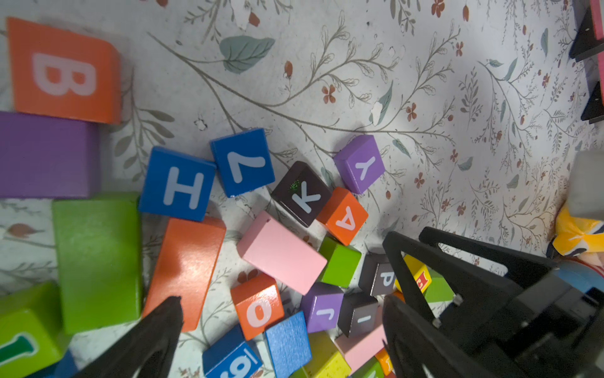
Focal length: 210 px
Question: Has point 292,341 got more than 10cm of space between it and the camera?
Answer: Yes

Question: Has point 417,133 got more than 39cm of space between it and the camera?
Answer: No

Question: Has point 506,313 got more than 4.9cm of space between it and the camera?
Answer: Yes

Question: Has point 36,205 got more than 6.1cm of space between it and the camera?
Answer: Yes

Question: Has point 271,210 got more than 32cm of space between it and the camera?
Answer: No

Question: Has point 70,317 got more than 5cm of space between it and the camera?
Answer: Yes

